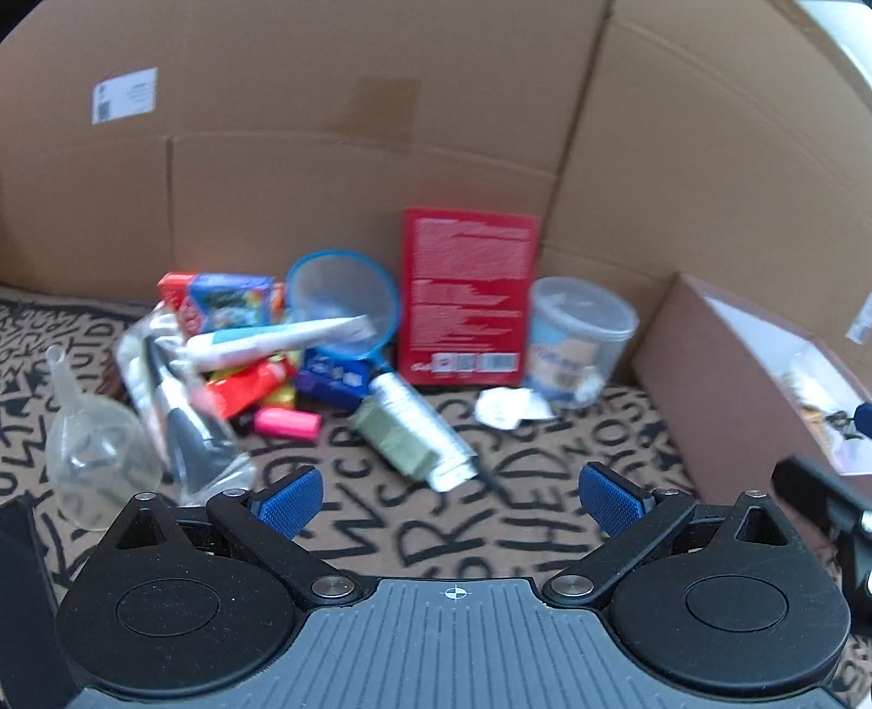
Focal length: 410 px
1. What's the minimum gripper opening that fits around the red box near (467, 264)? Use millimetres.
Probably around 99mm.
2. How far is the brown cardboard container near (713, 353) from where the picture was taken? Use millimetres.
296mm from the camera.
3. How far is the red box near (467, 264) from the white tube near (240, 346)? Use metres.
Roughly 0.172m in a straight line.
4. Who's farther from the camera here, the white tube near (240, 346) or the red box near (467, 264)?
It would be the red box.
